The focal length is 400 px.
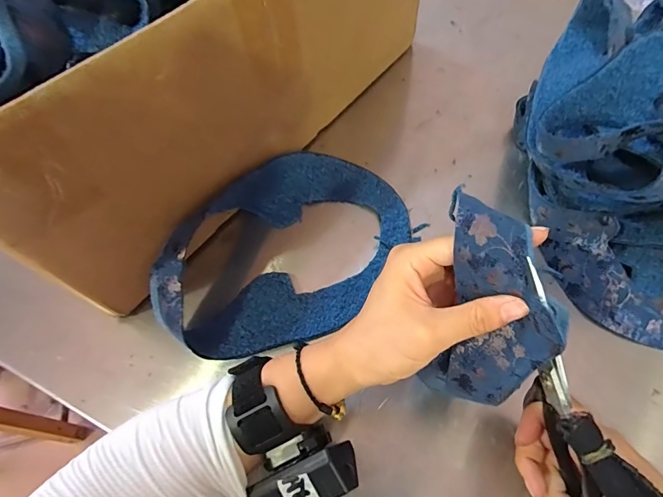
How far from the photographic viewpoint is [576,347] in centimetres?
33.7

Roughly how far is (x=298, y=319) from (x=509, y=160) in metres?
0.302

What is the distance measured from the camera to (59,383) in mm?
356

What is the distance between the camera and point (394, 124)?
1.612ft

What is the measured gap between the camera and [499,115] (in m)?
0.484

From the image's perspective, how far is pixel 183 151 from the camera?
329 mm

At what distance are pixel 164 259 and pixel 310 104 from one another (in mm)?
216

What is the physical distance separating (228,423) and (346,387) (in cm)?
7.8

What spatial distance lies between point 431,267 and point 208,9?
0.746ft

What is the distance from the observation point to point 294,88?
0.390 meters

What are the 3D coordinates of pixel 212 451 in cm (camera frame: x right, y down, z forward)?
(-7.3, 12.7, 25.8)

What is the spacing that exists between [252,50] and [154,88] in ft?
0.284

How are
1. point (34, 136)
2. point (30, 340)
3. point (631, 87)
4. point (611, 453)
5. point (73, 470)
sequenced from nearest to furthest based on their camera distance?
point (611, 453)
point (34, 136)
point (73, 470)
point (631, 87)
point (30, 340)

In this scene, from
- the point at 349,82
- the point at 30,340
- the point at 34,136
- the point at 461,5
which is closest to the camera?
the point at 34,136

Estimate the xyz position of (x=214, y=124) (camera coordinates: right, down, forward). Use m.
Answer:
(-0.093, -0.101, 0.336)

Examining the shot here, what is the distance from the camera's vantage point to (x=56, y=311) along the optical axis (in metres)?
0.388

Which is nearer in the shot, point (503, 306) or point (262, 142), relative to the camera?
point (503, 306)

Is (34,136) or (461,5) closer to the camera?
(34,136)

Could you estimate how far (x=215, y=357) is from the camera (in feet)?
1.130

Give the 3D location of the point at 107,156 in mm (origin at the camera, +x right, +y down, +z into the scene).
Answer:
(-147, -62, 283)

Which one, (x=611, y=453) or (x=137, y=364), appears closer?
(x=611, y=453)

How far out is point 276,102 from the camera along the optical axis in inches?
14.86

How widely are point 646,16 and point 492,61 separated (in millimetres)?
180
